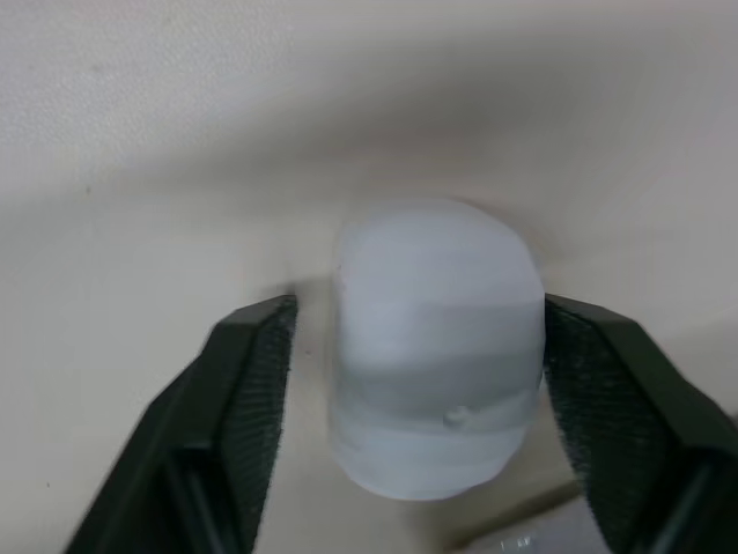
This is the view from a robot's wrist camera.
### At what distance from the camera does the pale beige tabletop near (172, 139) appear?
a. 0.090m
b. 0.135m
a

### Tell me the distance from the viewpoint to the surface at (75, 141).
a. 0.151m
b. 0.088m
b

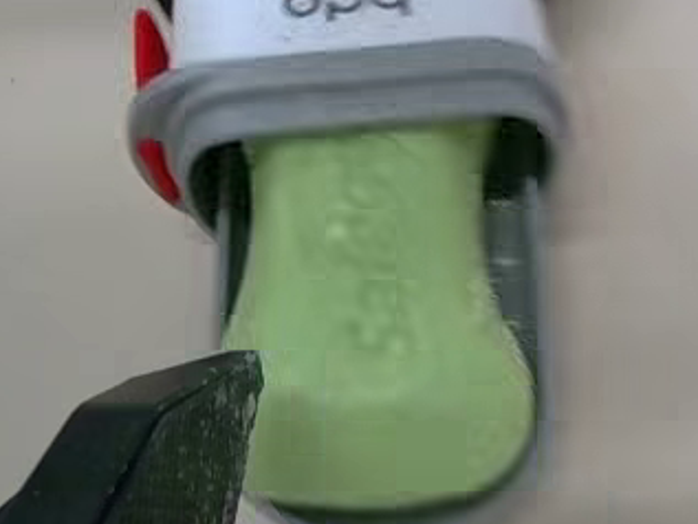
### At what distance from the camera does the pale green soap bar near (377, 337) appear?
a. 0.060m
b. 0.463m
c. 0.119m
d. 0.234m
c

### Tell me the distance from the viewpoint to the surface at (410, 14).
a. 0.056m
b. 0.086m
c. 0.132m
c

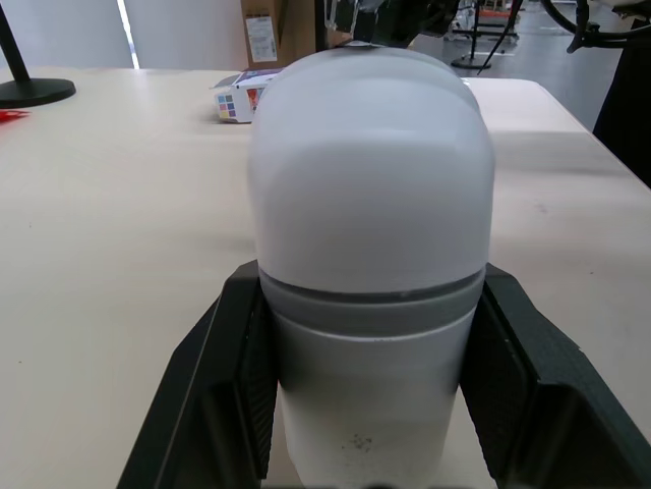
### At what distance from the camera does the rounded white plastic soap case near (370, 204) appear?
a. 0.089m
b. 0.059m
b

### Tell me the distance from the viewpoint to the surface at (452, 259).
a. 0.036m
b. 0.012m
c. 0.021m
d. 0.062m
d

